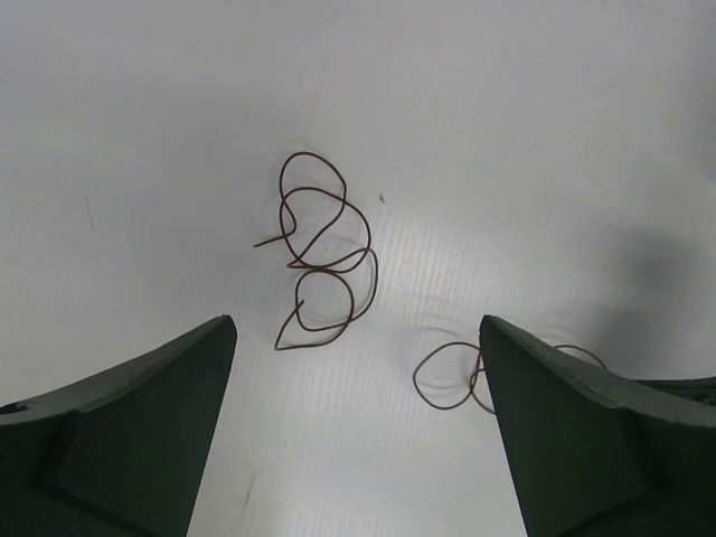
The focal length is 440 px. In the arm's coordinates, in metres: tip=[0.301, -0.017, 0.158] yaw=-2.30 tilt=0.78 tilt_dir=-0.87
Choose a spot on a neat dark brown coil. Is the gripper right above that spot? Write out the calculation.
Neat dark brown coil: pixel (329, 267)
Spot straight below the gripper: (311, 282)
Offset right in the image ≈ 0.011 m
Offset up in the image ≈ 0.010 m
Image right, in the arm's axes = (cos(yaw), sin(yaw)) = (cos(-2.30), sin(-2.30)) = (-0.666, -0.746)
Image up, in the arm's axes = (-sin(yaw), cos(yaw)) = (0.746, -0.666)
Move = offset right * image right + offset up * image up = 0.011 * (-0.666, -0.746) + 0.010 * (0.746, -0.666) = (0.000, -0.015) m
Target = tip + move = (0.301, -0.017) + (0.000, -0.015) = (0.301, -0.032) m
Distance to move = sqrt(0.000^2 + (-0.015)^2) = 0.015 m
Lined up (within 0.02 m)? 0.015 < 0.02, so yes
